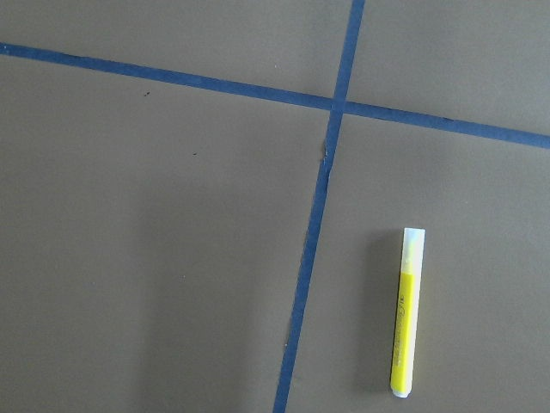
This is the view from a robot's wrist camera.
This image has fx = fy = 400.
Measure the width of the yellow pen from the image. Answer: about 16 mm
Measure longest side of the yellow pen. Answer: about 136 mm
